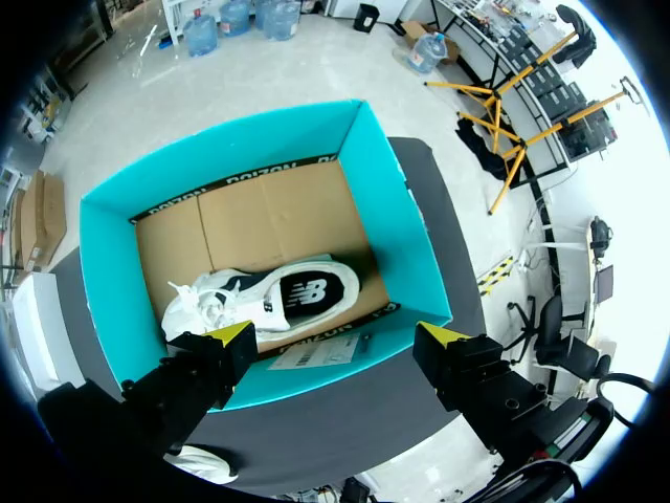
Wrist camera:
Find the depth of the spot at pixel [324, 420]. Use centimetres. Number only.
31.6

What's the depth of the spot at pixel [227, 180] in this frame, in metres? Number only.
0.310

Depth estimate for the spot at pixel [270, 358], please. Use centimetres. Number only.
27.3

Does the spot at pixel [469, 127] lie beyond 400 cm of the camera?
no

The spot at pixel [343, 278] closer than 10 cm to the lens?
no

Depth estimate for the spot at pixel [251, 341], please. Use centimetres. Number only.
9.8

